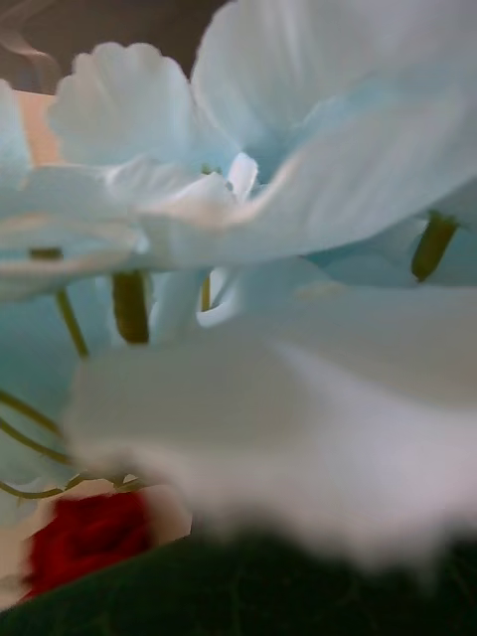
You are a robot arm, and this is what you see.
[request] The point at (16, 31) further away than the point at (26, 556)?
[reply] yep
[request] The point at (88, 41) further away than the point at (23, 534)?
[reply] yep
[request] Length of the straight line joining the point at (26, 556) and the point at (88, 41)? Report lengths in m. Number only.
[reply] 1.66
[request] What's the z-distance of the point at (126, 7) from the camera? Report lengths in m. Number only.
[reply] 1.40
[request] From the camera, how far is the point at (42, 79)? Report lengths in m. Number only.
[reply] 1.40
